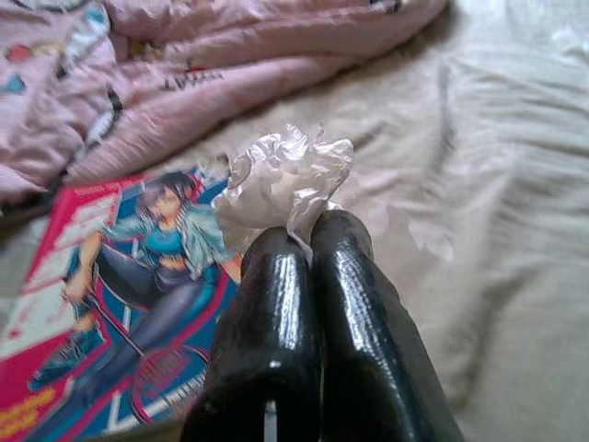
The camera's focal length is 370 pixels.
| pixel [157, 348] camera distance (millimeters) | 167 |
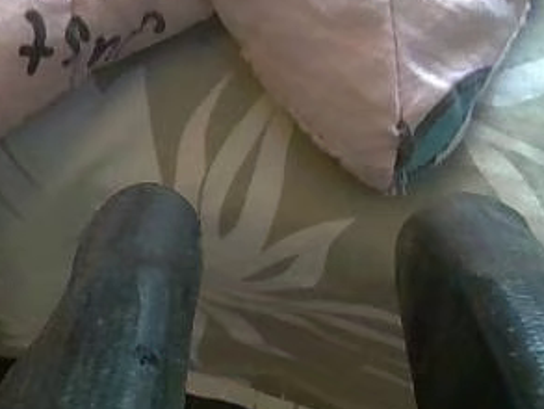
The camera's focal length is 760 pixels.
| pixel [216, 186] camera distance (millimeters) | 181 |
